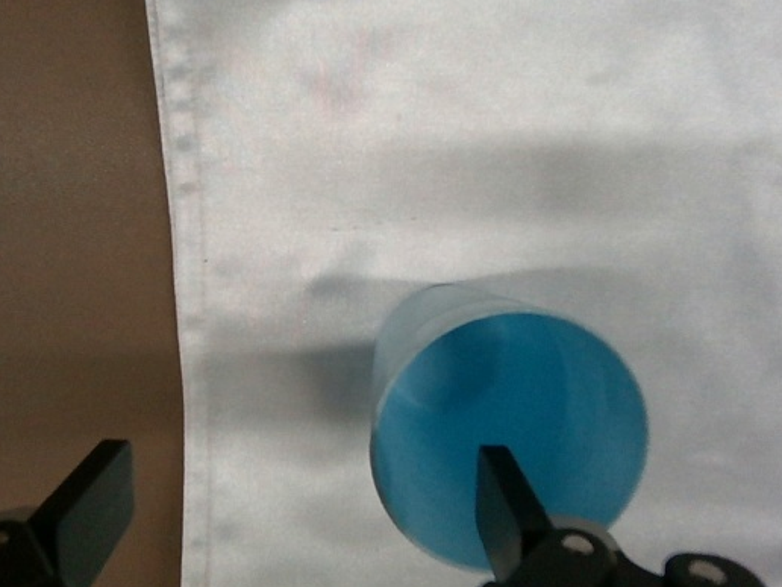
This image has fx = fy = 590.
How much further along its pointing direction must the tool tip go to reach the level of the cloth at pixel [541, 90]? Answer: roughly 73 mm
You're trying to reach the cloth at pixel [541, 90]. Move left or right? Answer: right
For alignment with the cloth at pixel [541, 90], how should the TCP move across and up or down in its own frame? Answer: right 87 mm, then up 118 mm
